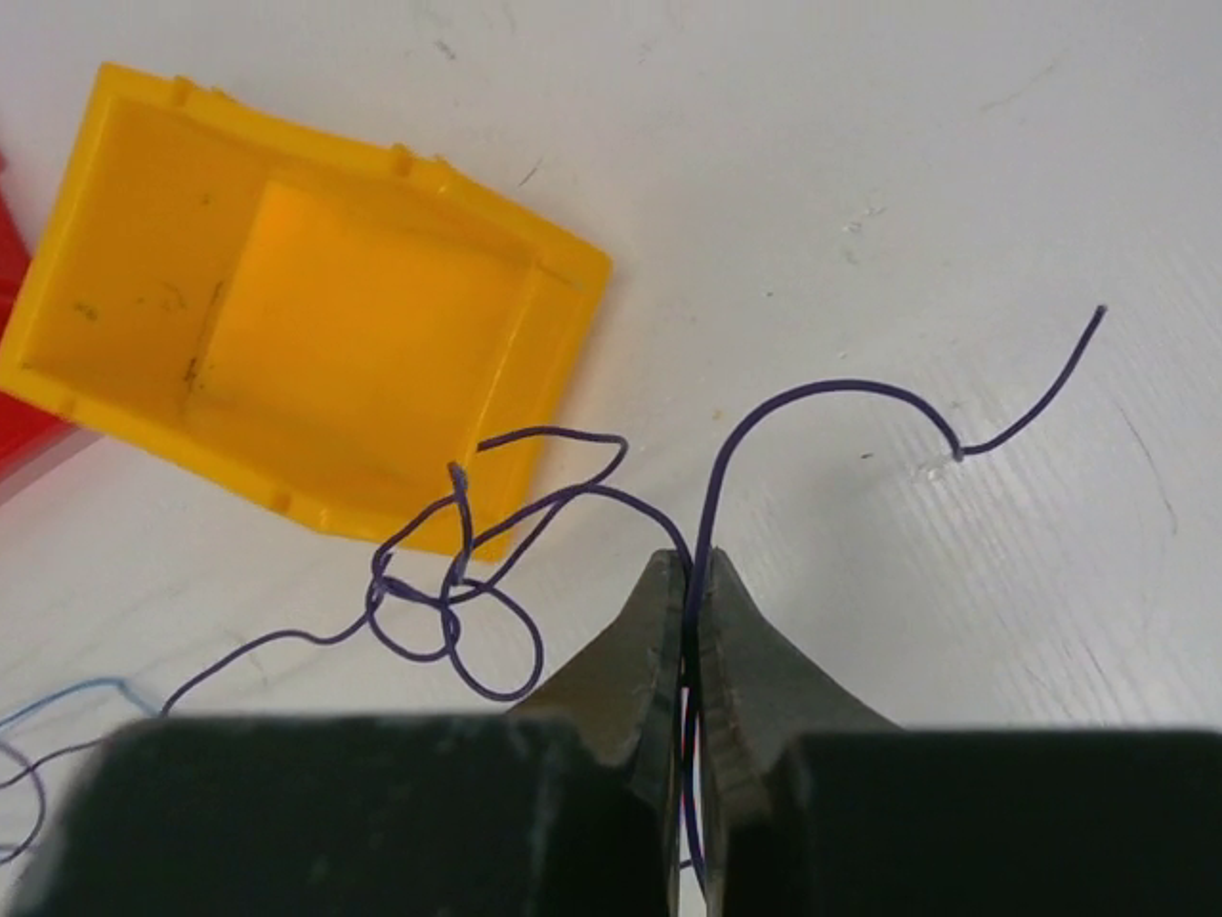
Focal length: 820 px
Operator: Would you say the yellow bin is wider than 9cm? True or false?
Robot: true
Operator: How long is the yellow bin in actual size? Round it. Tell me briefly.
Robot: Roughly 18cm.
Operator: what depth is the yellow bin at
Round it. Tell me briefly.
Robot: About 35cm from the camera.
